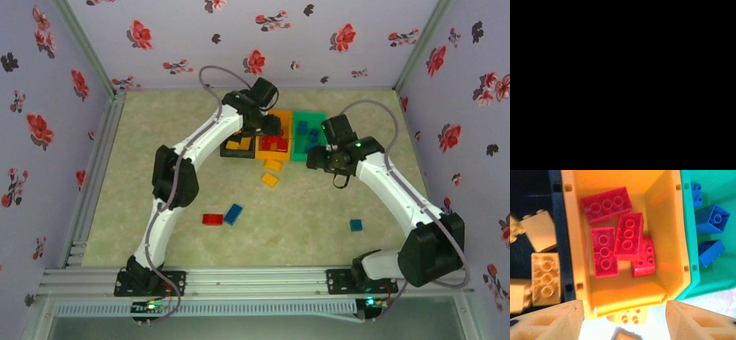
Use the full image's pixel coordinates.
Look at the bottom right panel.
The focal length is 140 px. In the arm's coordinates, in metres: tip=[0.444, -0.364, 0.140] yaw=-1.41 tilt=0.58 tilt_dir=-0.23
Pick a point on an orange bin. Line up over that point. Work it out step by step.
Orange bin: pixel (574, 241)
Where the gripper would land: (607, 278)
Error right in the picture ≈ -0.038 m
Error up in the picture ≈ 0.043 m
Picture right, in the arm's axes = (cos(yaw), sin(yaw)) = (cos(-1.41), sin(-1.41)) = (0.160, -0.987)
Picture up, in the arm's axes = (-sin(yaw), cos(yaw)) = (0.987, 0.160)
Move = error right × picture right + error up × picture up = -0.038 × (0.160, -0.987) + 0.043 × (0.987, 0.160) = (0.036, 0.044) m
Target = tip + move = (0.444, -0.364) + (0.036, 0.044) = (0.480, -0.320) m
Distance to move = √(0.036² + 0.044²) = 0.057 m
Lined up already (within 0.02 m)? 0.057 ≥ 0.02, so no
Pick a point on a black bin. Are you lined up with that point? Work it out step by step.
Black bin: pixel (531, 188)
Where the gripper would land: (607, 278)
Error right in the picture ≈ -0.095 m
Error up in the picture ≈ 0.111 m
Picture right, in the arm's axes = (cos(yaw), sin(yaw)) = (cos(-1.41), sin(-1.41)) = (0.160, -0.987)
Picture up, in the arm's axes = (-sin(yaw), cos(yaw)) = (0.987, 0.160)
Move = error right × picture right + error up × picture up = -0.095 × (0.160, -0.987) + 0.111 × (0.987, 0.160) = (0.094, 0.112) m
Target = tip + move = (0.444, -0.364) + (0.094, 0.112) = (0.538, -0.252) m
Distance to move = √(0.094² + 0.112²) = 0.146 m
Lined up (within 0.02 m)? 0.146 ≥ 0.02, so no
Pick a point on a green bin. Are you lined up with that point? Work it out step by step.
Green bin: pixel (722, 184)
Where the gripper would land: (607, 278)
Error right in the picture ≈ 0.170 m
Error up in the picture ≈ 0.141 m
Picture right, in the arm's axes = (cos(yaw), sin(yaw)) = (cos(-1.41), sin(-1.41)) = (0.160, -0.987)
Picture up, in the arm's axes = (-sin(yaw), cos(yaw)) = (0.987, 0.160)
Move = error right × picture right + error up × picture up = 0.170 × (0.160, -0.987) + 0.141 × (0.987, 0.160) = (0.166, -0.145) m
Target = tip + move = (0.444, -0.364) + (0.166, -0.145) = (0.610, -0.509) m
Distance to move = √(0.166² + (-0.145)²) = 0.220 m
Lined up (within 0.02 m)? 0.220 ≥ 0.02, so no
